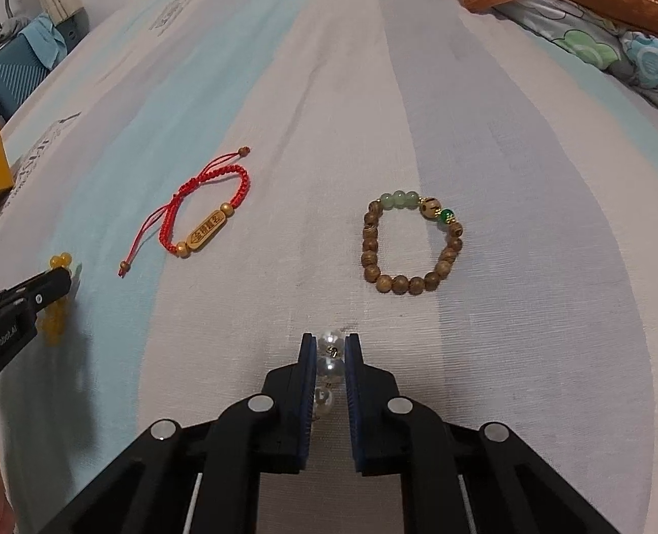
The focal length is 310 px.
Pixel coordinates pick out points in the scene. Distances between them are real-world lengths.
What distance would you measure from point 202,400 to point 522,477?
130mm

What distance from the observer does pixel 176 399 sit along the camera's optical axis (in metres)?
0.13

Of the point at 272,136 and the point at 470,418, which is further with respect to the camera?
the point at 272,136

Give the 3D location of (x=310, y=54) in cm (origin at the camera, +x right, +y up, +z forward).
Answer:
(-2.2, 25.0, 30.7)

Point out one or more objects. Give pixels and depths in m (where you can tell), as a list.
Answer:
- striped bed sheet (554, 292): 0.140 m
- blue suitcase (5, 74)
- gold bar (206, 226): 0.170 m
- pearl earring (330, 367): 0.120 m

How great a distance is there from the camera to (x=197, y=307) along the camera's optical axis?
0.15 meters

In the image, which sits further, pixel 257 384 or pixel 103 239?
pixel 103 239

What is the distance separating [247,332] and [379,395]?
3.16 inches

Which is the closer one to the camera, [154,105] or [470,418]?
[470,418]

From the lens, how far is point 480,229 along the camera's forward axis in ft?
0.54

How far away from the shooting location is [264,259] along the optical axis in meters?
0.16

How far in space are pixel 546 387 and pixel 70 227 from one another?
34.3 cm

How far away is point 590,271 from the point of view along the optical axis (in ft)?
0.47

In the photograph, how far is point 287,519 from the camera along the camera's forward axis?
100 millimetres

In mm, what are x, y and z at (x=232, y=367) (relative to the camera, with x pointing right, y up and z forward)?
(-45, -46, 135)

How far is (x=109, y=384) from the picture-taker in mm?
132

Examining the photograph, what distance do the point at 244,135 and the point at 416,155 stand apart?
0.428 feet

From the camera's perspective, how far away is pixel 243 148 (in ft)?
0.68
